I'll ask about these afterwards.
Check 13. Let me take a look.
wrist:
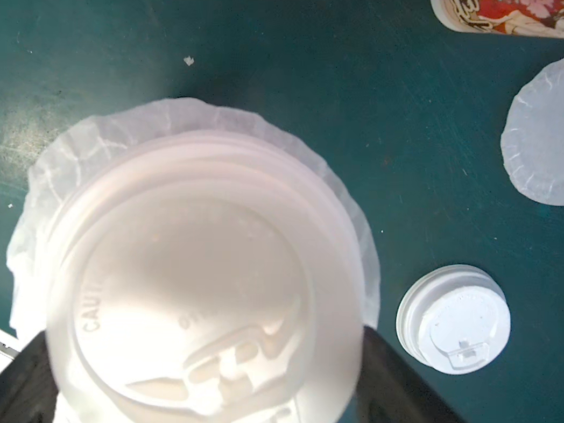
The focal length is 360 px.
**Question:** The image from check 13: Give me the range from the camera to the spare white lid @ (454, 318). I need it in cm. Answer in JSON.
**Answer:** {"value_cm": 36.1}

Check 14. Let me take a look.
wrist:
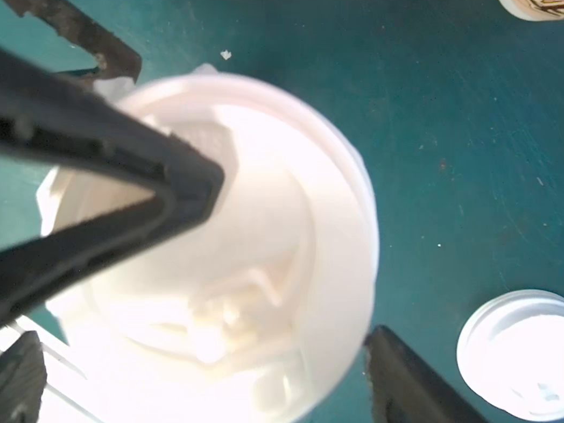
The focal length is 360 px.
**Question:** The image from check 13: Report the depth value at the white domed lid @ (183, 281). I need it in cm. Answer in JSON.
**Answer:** {"value_cm": 8.8}

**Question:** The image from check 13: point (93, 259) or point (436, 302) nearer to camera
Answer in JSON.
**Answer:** {"value": "point (93, 259)"}

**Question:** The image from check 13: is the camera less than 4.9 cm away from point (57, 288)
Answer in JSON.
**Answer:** {"value": false}

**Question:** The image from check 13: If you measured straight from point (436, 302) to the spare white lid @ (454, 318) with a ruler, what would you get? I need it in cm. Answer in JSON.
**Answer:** {"value_cm": 2.4}

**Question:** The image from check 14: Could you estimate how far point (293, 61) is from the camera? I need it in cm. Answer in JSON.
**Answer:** {"value_cm": 25.2}

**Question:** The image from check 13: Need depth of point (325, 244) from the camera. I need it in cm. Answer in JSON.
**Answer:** {"value_cm": 9.7}

